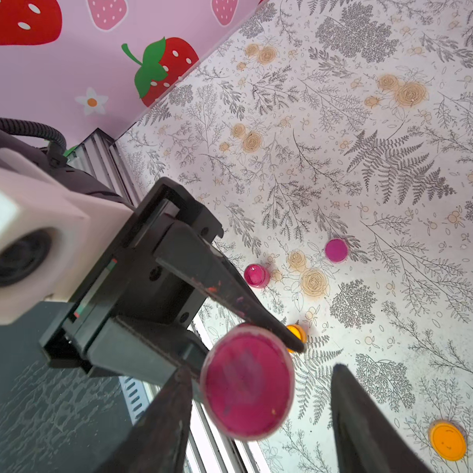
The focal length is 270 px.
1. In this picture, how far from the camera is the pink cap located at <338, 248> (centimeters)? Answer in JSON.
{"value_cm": 37.6}
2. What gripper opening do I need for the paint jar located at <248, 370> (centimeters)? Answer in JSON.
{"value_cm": 3.2}
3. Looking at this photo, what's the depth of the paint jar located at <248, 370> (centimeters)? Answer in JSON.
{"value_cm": 8.9}
